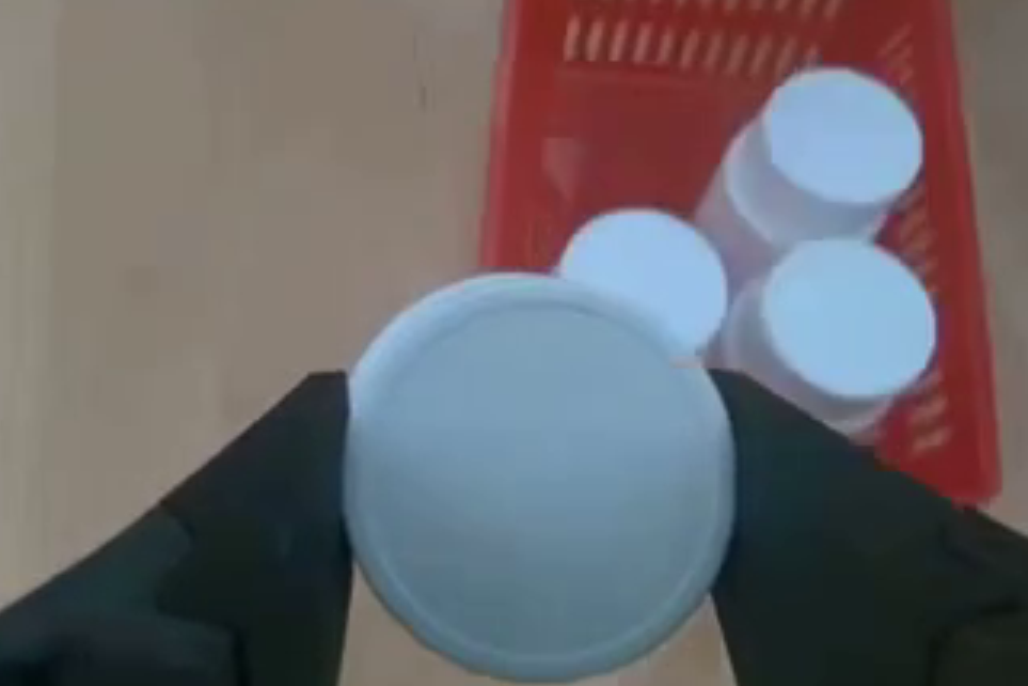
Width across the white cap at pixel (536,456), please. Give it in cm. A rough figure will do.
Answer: Somewhere near 3 cm.
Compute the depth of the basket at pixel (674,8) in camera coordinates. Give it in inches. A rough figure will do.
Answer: About 12 in.
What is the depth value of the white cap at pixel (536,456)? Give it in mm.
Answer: I'd say 90 mm.
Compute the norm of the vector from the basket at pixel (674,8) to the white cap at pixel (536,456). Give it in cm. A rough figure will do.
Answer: Best guess: 24 cm.
